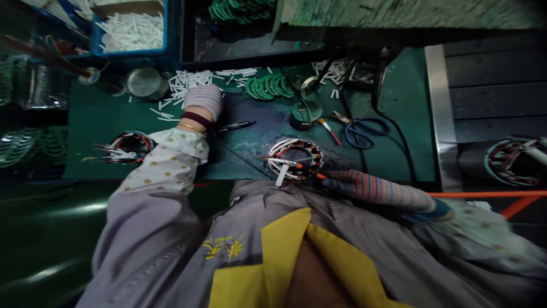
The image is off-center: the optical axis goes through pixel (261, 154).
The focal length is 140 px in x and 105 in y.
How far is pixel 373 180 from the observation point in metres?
0.229

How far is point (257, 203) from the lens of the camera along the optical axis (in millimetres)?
235

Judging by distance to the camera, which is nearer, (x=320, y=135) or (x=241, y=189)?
(x=320, y=135)

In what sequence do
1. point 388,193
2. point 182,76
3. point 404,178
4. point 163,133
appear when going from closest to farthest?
1. point 388,193
2. point 163,133
3. point 404,178
4. point 182,76

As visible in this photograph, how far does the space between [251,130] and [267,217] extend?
26.7 centimetres

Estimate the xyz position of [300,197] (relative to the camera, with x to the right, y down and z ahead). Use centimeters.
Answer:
(8.0, 11.9, 28.0)

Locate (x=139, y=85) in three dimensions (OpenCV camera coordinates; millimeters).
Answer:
(-335, -249, 373)

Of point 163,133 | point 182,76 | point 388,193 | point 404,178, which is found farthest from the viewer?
point 182,76

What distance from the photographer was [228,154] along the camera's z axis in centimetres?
36.5

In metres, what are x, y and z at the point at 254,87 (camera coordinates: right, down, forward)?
(-0.019, -0.226, 0.345)

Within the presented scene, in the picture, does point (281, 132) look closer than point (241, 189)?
Yes

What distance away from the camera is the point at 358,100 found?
1.115 ft

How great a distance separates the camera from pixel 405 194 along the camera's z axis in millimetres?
209

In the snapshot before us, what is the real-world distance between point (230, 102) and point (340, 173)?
1.156ft

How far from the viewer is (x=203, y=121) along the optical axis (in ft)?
0.902

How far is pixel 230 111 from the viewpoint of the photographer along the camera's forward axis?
0.373m

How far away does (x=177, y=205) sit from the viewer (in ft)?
0.726

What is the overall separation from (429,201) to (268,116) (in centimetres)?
35.8

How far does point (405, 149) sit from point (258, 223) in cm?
39.9

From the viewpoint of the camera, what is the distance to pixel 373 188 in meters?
0.220

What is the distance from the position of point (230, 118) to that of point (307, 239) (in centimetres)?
36.7

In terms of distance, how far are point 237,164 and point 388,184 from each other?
0.998 feet

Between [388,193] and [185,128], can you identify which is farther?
[185,128]
